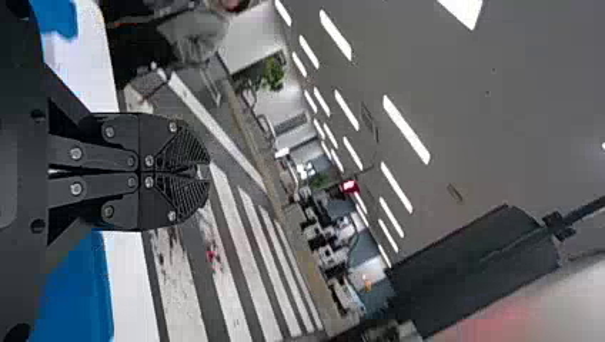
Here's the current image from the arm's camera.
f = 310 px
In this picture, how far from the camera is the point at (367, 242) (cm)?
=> about 996 centimeters
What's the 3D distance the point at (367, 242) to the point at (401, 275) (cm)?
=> about 883 centimeters
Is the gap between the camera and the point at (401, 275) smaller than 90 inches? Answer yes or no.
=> yes
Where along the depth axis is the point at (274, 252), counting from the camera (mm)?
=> about 4979 millimeters
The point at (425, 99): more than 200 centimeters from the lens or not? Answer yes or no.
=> yes
